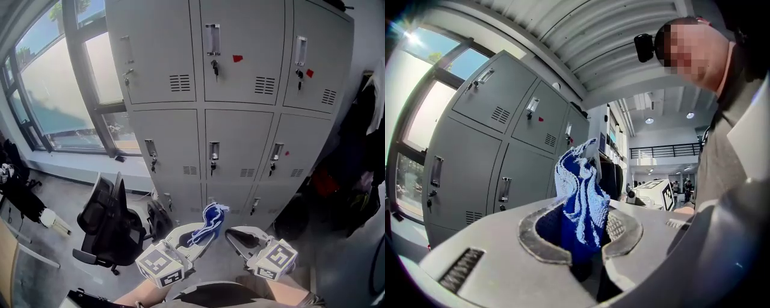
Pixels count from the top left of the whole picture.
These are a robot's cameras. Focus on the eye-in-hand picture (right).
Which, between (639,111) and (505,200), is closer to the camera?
(505,200)

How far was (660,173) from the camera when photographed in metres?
4.888

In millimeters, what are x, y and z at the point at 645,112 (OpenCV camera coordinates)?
(3937, -2350, 4321)

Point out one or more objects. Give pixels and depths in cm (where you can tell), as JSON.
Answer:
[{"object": "cloth", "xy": [579, 197], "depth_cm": 8.9}, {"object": "lockers", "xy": [476, 150]}]

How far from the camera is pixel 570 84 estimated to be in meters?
1.305

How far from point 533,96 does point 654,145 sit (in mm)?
7137

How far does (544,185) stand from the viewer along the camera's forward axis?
1.576ft

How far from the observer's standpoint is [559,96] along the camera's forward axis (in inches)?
23.64

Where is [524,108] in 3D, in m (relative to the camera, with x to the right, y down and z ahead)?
(-0.272, -0.230, 0.404)

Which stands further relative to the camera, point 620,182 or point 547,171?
point 620,182

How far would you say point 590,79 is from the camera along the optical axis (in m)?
1.353

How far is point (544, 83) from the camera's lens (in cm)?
49.8

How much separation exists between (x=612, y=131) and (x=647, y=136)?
3.592 metres

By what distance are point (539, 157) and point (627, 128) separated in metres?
6.234

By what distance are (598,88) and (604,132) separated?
117.0 cm

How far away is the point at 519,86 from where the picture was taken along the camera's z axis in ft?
1.221

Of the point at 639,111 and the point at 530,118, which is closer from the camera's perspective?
the point at 530,118

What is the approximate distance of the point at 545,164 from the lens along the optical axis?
495 mm
